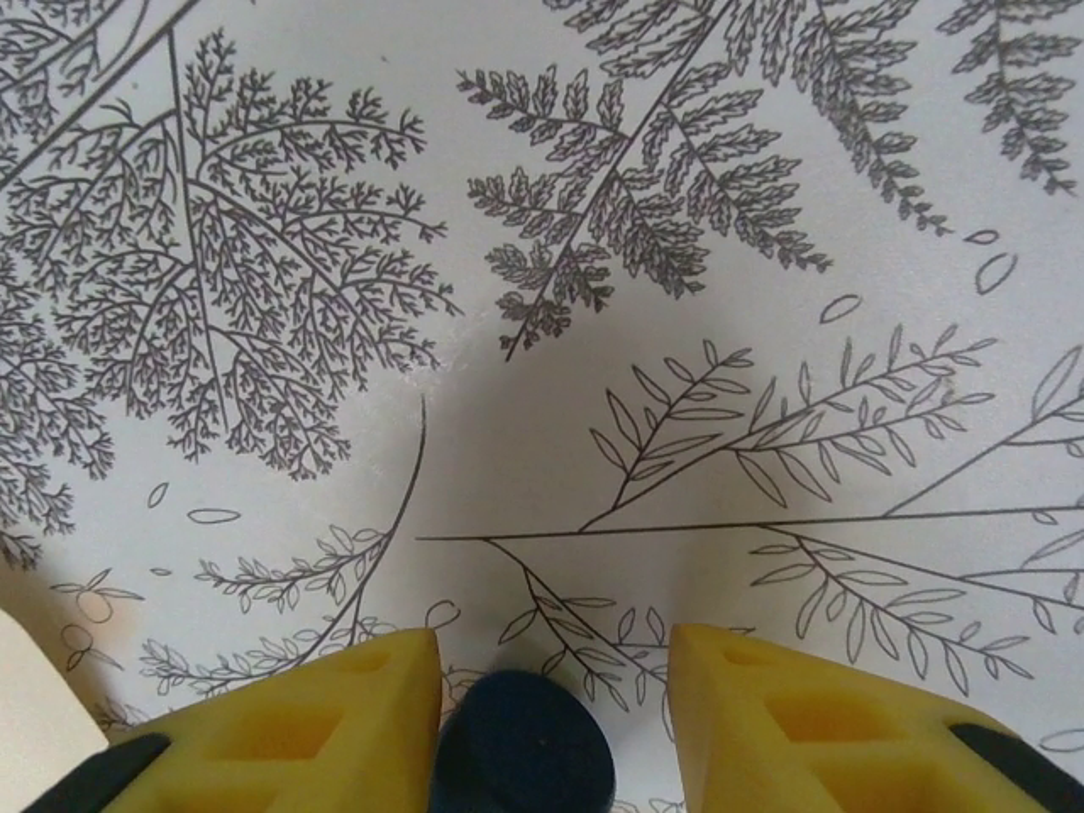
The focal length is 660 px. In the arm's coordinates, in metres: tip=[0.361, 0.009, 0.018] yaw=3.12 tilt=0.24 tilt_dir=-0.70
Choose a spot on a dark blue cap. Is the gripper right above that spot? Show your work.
Dark blue cap: pixel (522, 747)
Spot straight below the gripper: (562, 630)
Error right in the picture ≈ -0.003 m
Error up in the picture ≈ -0.009 m
Picture right, in the arm's axes = (cos(yaw), sin(yaw)) = (cos(3.12), sin(3.12)) = (-1.000, 0.022)
Picture up, in the arm's axes = (-sin(yaw), cos(yaw)) = (-0.022, -1.000)
Move = error right · picture right + error up · picture up = -0.003 · (-1.000, 0.022) + (-0.009) · (-0.022, -1.000) = (0.003, 0.009) m
Goal = tip + move = (0.361, 0.009) + (0.003, 0.009) = (0.364, 0.018) m
Length of the move = √(0.003² + 0.009²) = 0.009 m
Lined up (within 0.02 m)? 0.009 < 0.02, so yes
